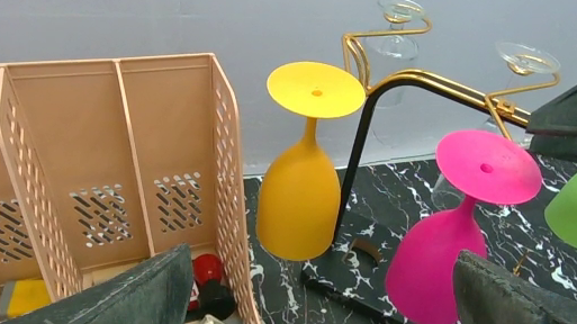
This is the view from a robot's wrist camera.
[INFO] fingertips → the peach slotted organiser at 107,158: 34.8 centimetres
